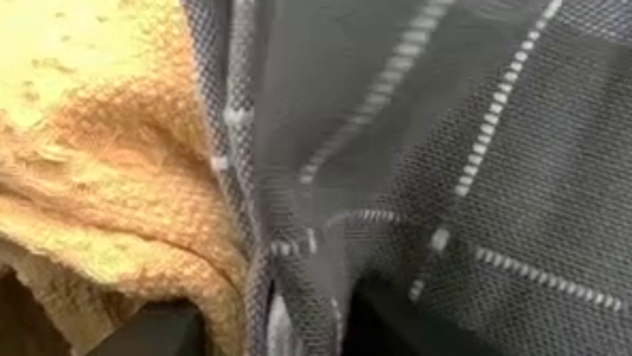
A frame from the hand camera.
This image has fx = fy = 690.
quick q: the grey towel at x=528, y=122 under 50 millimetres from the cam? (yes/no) No
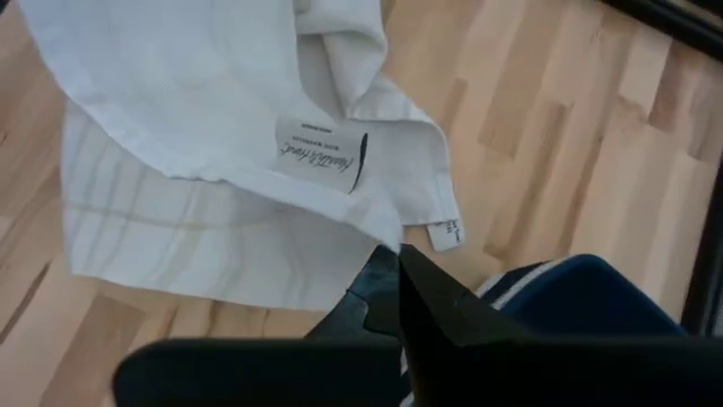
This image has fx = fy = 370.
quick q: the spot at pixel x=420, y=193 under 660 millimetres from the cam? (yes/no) Yes
